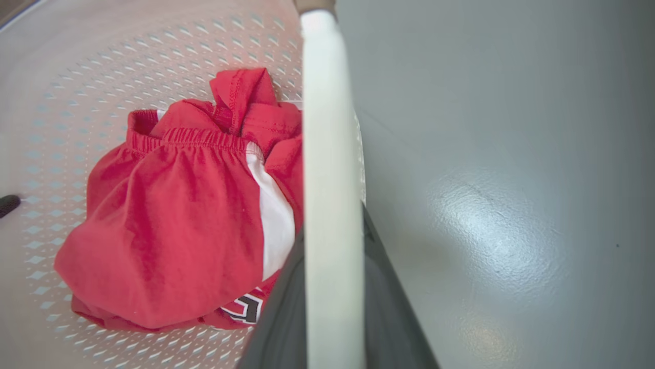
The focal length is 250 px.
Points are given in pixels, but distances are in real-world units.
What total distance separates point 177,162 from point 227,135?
3.7cm

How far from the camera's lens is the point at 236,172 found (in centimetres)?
16.3

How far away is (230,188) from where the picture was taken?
0.158m

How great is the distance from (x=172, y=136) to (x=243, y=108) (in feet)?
0.170

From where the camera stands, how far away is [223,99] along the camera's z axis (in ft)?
0.549

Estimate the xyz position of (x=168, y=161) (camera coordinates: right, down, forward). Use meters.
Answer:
(-0.107, -0.014, 0.163)

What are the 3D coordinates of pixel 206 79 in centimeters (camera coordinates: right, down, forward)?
(-8.8, -7.3, 17.6)

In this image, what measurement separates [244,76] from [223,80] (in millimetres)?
16

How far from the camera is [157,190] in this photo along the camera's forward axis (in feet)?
0.520

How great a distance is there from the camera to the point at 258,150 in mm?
166

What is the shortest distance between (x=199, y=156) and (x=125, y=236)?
64 millimetres

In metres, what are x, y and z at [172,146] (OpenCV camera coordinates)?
(-0.105, -0.024, 0.164)

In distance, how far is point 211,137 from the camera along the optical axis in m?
0.165

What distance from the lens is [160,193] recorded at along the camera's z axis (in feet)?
0.517

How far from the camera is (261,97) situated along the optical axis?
165mm

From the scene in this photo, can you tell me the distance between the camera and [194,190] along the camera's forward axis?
6.22 inches
